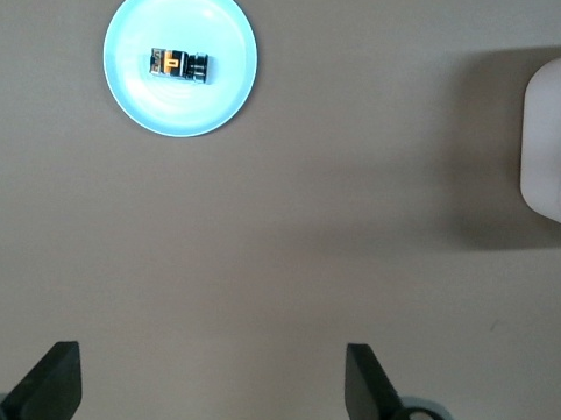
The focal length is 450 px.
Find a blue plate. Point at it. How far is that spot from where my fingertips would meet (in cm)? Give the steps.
Where the fingertips would meet: at (212, 368), depth ≈ 16.4 cm
Blue plate: at (176, 13), depth ≈ 54.2 cm
Ahead = object depth - fingertip depth = 54.2 - 16.4 = 37.8 cm
Right of the fingertips ≈ -6.8 cm
Down from the fingertips ≈ -28.5 cm
Straight-line distance = √(ahead² + right² + down²) = √(37.8² + (-6.8)² + (-28.5)²) = 47.8 cm
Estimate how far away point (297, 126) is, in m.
0.572
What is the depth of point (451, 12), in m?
0.549
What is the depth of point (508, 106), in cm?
56.7
